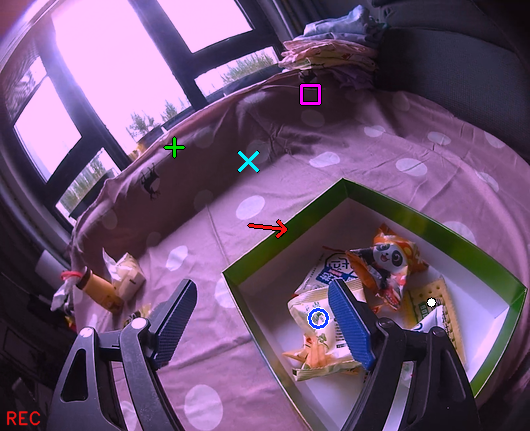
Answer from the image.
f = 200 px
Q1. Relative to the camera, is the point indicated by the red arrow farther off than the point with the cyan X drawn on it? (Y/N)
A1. N

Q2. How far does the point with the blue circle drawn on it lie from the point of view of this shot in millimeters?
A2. Maybe 162 millimetres.

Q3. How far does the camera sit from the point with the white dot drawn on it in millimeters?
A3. Roughly 142 millimetres from the viewpoint.

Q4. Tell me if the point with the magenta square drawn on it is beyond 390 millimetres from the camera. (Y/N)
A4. Y

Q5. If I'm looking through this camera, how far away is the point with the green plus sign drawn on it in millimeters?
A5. Its depth is about 526 millimetres.

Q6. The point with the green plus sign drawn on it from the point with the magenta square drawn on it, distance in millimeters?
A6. The distance is about 434 millimetres.

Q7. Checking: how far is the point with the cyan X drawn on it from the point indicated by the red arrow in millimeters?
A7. Roughly 336 millimetres.

